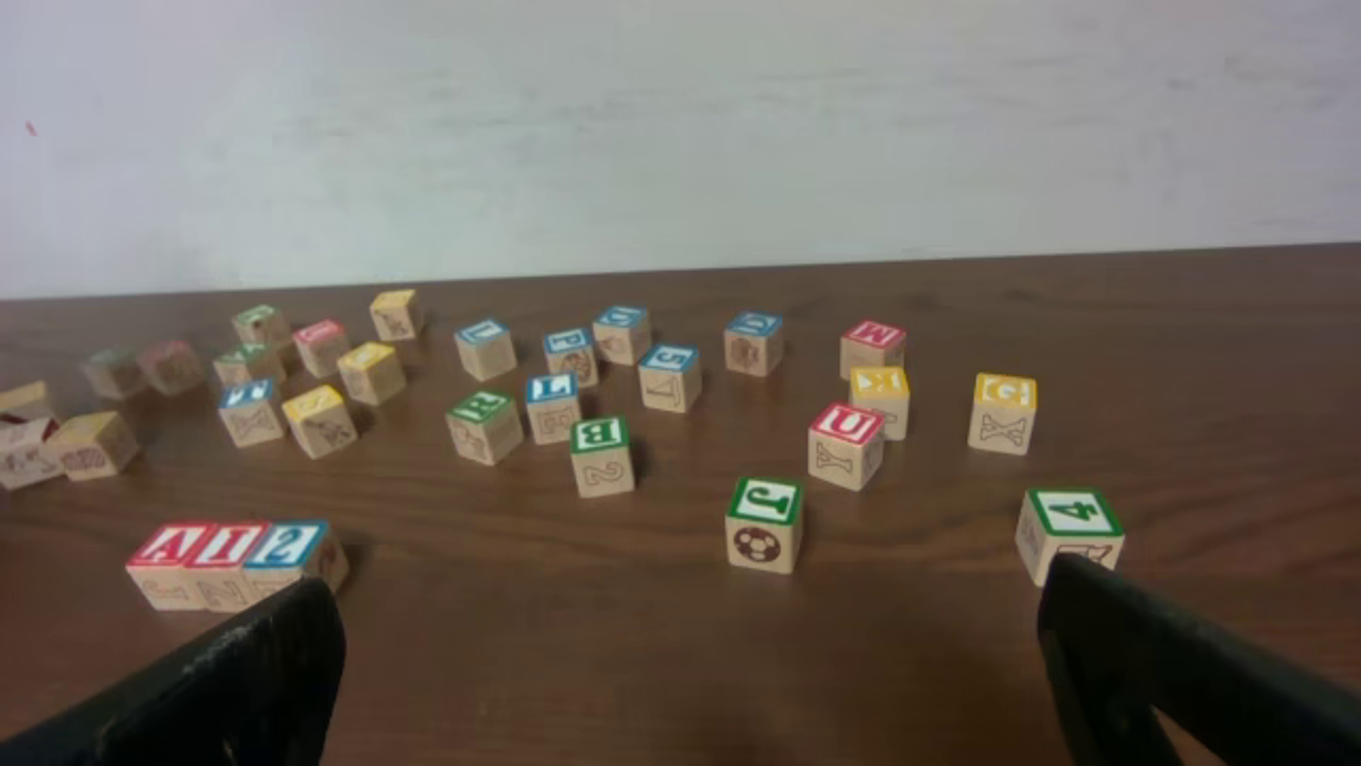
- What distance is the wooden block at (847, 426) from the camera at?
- Roughly 14.0 in.
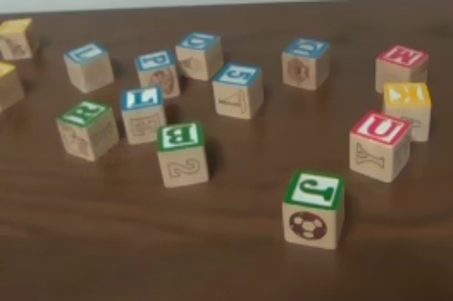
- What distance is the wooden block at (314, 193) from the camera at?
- Roughly 12.3 in.
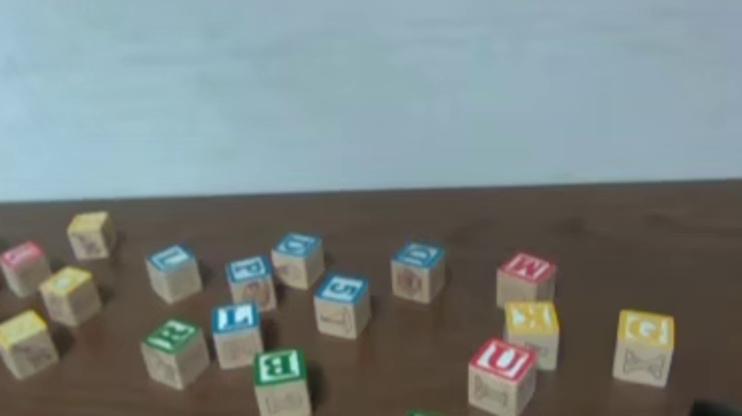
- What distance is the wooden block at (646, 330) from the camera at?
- Roughly 15.2 in.
